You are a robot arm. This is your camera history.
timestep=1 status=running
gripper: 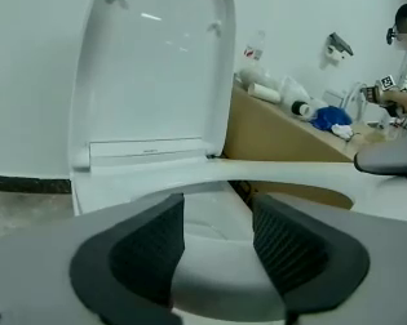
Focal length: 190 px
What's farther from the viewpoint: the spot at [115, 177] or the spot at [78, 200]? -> spot at [115, 177]
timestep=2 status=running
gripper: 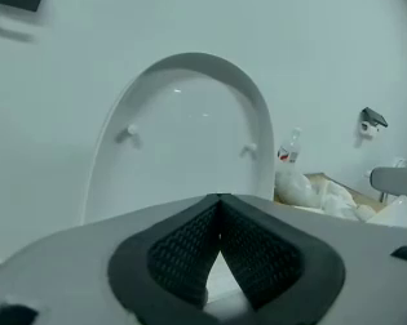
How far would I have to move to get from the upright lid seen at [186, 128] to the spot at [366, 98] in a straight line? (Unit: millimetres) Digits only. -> 1202
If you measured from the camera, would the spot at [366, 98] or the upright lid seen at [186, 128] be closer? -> upright lid seen at [186, 128]
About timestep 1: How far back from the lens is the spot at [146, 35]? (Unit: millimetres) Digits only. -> 357
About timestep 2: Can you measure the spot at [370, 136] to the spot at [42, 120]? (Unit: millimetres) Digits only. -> 1676
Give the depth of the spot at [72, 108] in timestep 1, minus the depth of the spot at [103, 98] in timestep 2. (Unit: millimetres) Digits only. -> -159
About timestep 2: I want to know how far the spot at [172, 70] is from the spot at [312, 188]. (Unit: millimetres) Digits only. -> 506
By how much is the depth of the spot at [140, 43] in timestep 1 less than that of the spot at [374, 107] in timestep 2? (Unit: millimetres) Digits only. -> 635
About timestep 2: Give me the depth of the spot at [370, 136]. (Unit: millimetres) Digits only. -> 1066
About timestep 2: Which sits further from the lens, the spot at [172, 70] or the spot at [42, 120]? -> spot at [42, 120]
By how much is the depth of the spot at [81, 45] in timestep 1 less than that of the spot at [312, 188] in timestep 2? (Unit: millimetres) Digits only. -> 273
